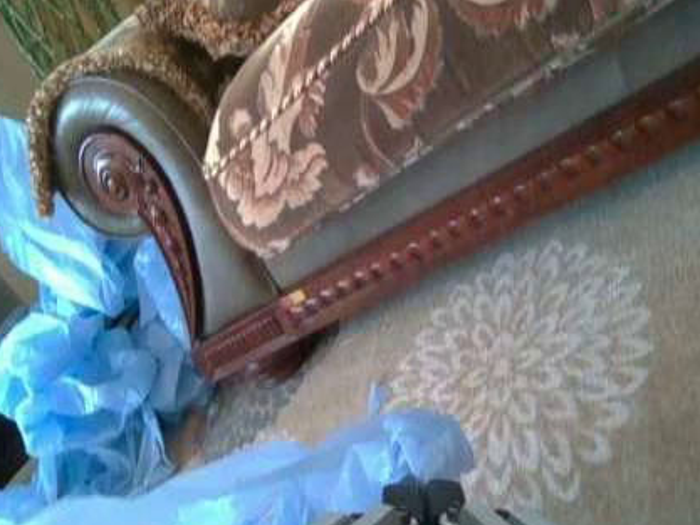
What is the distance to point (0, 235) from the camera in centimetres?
159.2

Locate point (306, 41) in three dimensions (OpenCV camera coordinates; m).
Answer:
(-0.061, -0.239, 0.816)

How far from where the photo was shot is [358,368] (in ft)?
3.55

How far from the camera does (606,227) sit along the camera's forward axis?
887 mm

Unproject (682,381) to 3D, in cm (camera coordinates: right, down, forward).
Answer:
(41.3, 11.0, 64.4)

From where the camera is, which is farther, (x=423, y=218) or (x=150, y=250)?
(x=150, y=250)

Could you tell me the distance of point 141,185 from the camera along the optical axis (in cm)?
102.4

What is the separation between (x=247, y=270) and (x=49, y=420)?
23.35 inches

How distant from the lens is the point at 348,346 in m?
1.15

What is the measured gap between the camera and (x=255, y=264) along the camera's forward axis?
3.502 ft

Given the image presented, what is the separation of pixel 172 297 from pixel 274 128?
59.8 centimetres

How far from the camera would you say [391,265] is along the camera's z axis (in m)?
0.99

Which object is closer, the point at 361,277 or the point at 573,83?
the point at 573,83

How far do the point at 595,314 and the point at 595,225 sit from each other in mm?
162

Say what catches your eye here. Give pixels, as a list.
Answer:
- bag (245, 517)

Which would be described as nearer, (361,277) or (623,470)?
(623,470)

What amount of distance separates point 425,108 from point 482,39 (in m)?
0.10

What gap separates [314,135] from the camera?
833 mm
